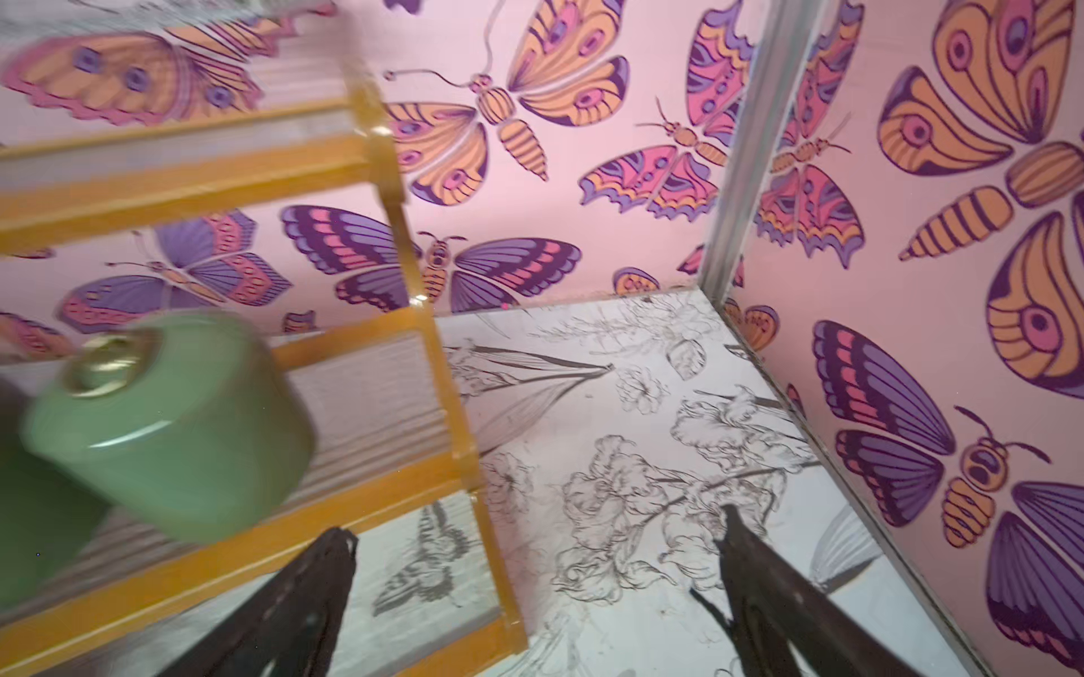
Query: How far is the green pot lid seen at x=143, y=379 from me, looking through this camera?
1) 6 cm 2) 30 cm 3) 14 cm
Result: 3
